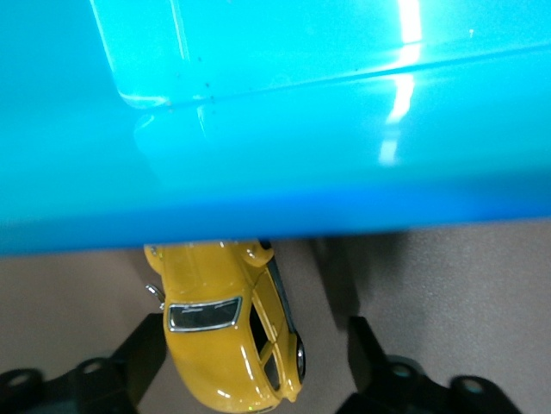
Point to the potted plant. The camera can't see the potted plant from here.
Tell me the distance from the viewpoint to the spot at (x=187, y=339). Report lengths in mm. around 124 millimetres
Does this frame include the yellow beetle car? yes
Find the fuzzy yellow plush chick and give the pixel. I can't tell, because I don't see any fuzzy yellow plush chick.
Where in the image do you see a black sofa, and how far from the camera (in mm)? I don't see any black sofa in this image.
